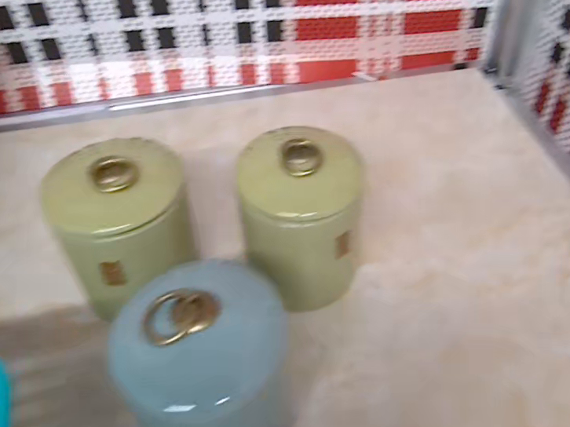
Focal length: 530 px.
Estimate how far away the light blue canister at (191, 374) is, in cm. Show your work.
Physical size ≈ 7.4 cm
Endpoints: (113, 380), (281, 369)
Size in the image = √((281 - 113)² + (380 - 369)²) = 168 px
Distance = focal length × physical size / size in the image = 530 × 7.4 / 168 = 23.3 cm
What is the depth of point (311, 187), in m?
0.314
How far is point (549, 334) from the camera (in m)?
0.353
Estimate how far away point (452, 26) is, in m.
0.590
